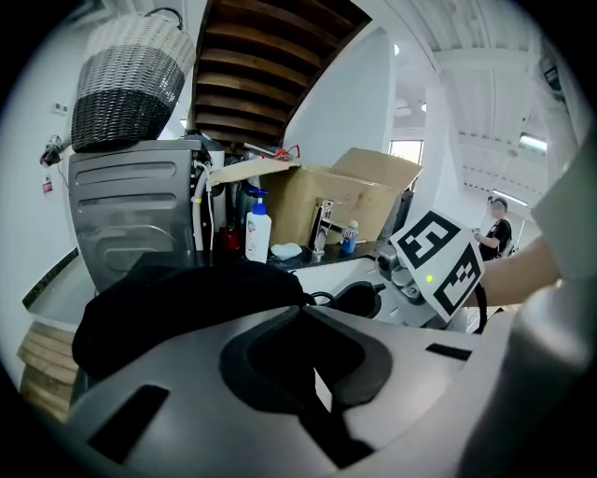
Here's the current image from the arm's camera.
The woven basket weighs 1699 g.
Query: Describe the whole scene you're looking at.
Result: You're in a bright indoor space with white walls, and the underside of a wooden staircase is overhead. In front of you are an open cardboard box, some bottles and a grey metal appliance carrying a basket. On the right there is a block with black and white markers, and a person in dark clothing is in the background.
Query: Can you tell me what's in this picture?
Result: It's a fisheye view over a gripper of a cluttered surface with an open cardboard box and bottles, next to a grey metal appliance with a woven basket on top.
Query: depth from camera for the surface at (208, 254)
(Unit: inches) Reply in plain English.
Result: I'd say 13.1 inches.
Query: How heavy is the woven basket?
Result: 1699 g
Query: What distance separates the surface at (342, 192) from the camera (inches)? Reply in plain English.
Result: Roughly 17.8 inches.
Query: I'd like the distance from the camera to the pump bottle located at (259, 230). (Unit: inches) Reply in plain English.
Result: That's 11.8 inches.
Query: The surface at (195, 238) or the surface at (263, 223): which one is nearer the camera? Reply in plain English.
Result: It's the surface at (263, 223).
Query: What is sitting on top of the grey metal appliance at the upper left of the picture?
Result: It's a woven basket in white and dark tones.
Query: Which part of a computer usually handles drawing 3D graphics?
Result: The graphics processor (GPU)
